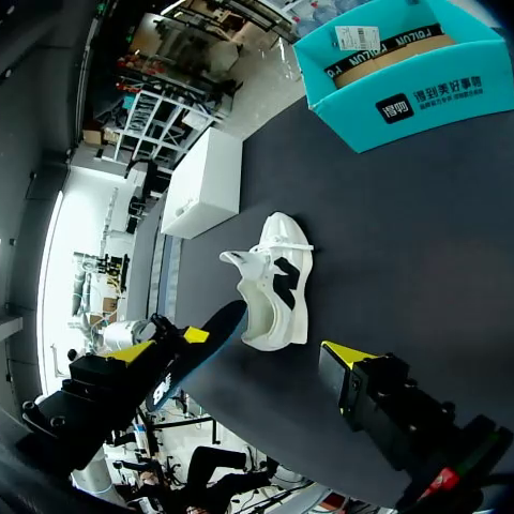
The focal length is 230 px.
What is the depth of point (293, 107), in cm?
54.3
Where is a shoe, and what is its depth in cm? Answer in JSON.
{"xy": [274, 270], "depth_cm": 40.9}
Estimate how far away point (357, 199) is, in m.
0.368
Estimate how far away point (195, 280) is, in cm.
87.8
